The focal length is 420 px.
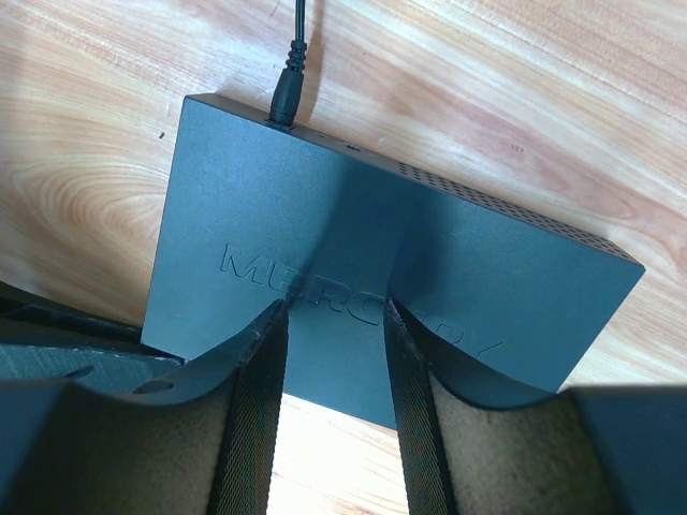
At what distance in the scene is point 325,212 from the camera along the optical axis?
0.136m

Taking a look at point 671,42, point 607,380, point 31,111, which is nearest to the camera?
point 671,42

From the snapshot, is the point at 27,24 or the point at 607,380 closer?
the point at 27,24

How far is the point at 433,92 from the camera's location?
14.3 centimetres

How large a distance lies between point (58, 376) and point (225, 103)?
11.7 cm

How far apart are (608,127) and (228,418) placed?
151 mm

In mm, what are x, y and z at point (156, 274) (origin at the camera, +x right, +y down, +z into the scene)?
(-67, 7, 151)

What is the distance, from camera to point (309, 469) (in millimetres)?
219

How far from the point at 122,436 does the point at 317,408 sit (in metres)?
0.171

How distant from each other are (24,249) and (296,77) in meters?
0.146

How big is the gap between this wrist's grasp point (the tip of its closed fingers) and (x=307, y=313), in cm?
1.1

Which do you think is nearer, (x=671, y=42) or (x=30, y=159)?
(x=671, y=42)

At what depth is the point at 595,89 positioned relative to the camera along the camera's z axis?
137 mm

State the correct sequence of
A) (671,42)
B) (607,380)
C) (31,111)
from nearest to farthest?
(671,42) → (31,111) → (607,380)

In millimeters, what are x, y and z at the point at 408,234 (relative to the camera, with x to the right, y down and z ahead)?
(23, -7, 136)

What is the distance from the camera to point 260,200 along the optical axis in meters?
0.137

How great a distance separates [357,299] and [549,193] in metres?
0.081

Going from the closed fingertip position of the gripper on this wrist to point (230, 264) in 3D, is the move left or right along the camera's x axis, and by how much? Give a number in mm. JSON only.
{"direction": "left", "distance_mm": 37}

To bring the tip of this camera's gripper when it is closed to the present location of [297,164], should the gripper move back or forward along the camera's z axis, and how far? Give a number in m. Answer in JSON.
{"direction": "back", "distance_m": 0.018}

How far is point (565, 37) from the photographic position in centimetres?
13.2

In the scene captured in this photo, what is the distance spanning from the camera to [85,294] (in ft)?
0.621

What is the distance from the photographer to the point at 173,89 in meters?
0.150

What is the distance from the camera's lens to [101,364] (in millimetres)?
159

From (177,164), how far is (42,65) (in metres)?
0.072

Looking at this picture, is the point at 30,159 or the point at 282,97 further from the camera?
the point at 30,159

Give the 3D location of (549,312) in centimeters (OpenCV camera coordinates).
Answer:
(7.2, 2.0, 14.2)

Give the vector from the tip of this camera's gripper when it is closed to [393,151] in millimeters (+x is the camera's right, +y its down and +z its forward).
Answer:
(21, -58, 3)
